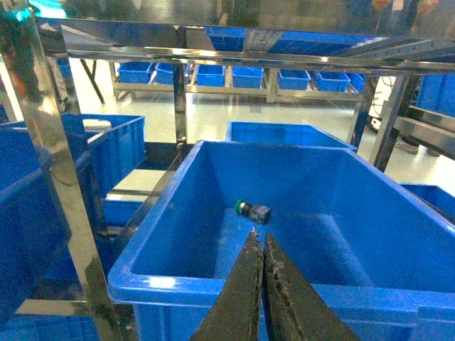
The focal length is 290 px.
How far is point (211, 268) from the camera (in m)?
0.507
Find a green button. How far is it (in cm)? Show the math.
Position in the image: (254, 210)
Edge pixels: (235, 207), (269, 216)
Size in pixels = sqrt((269 - 235)**2 + (216 - 207)**2) = 35 px
Physical size ~ 8.3 cm
Distance from the camera = focal length * physical size / size in pixels = 290 * 8.3 / 35 = 68.8 cm
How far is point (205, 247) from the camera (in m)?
0.559
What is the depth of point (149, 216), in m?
0.322
